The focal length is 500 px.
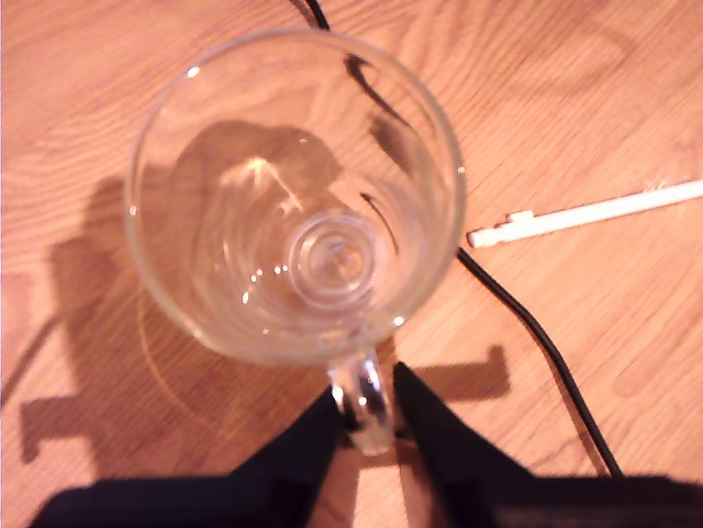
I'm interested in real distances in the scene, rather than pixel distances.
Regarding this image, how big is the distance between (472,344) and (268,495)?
0.162m

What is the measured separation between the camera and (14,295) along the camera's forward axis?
0.187 metres

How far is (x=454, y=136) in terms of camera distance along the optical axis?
0.229 metres

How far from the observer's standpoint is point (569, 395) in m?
0.210

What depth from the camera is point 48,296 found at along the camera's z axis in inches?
7.41

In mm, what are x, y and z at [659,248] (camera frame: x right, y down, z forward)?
(138, -12, 233)

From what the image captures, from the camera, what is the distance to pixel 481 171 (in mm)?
228

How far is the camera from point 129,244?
7.76 inches

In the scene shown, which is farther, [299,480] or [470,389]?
[470,389]

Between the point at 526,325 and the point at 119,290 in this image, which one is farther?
the point at 526,325

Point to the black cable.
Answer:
[546, 342]

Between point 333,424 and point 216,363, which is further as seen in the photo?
point 216,363

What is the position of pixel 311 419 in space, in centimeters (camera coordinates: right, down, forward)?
(-1.0, 2.9, 9.9)

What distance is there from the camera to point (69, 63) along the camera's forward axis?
21.0 cm

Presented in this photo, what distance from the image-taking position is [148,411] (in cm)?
18.5

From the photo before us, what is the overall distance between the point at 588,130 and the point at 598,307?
3.43 inches

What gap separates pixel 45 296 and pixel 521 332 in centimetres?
19.0

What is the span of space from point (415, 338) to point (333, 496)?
0.118m
